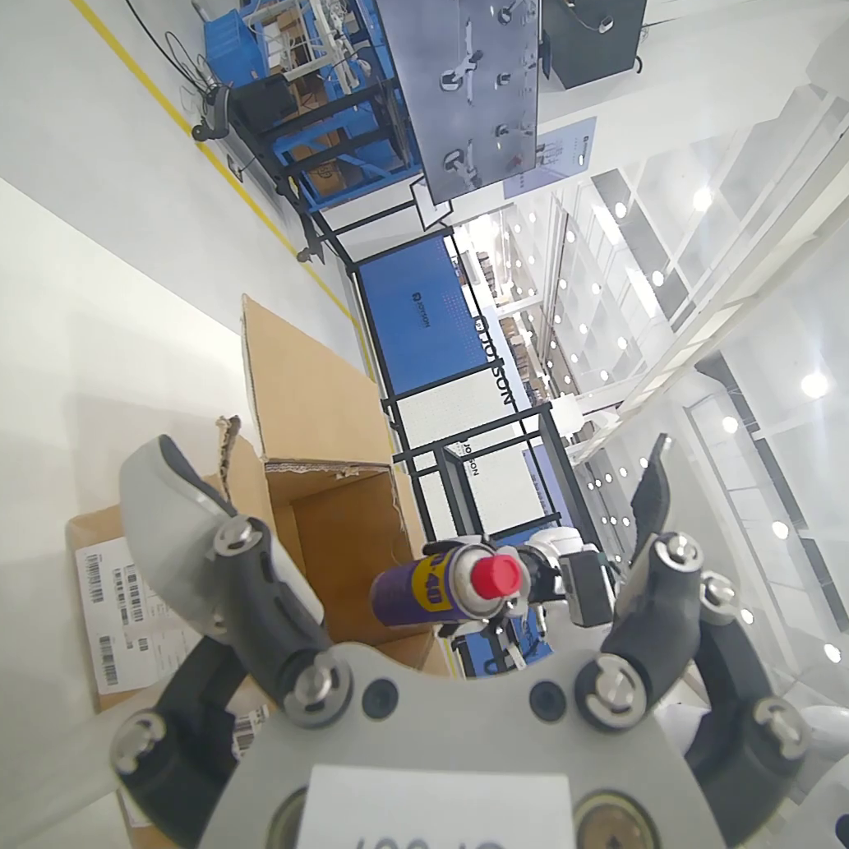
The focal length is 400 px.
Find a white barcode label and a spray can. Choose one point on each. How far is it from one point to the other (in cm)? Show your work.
White barcode label: at (130, 657), depth ≈ 23.3 cm
Spray can: at (466, 582), depth ≈ 32.1 cm
Offset in the image plane ≈ 21.3 cm
Depth offset = 32.1 − 23.3 = 8.8 cm
Straight-line distance = √(offset in the image plane² + depth offset²) = √(21.3² + 8.8²) = 23.0 cm
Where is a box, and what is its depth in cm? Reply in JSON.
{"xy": [360, 533], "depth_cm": 54.4}
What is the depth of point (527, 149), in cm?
269.9
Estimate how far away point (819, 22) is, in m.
2.94
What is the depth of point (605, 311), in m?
5.19
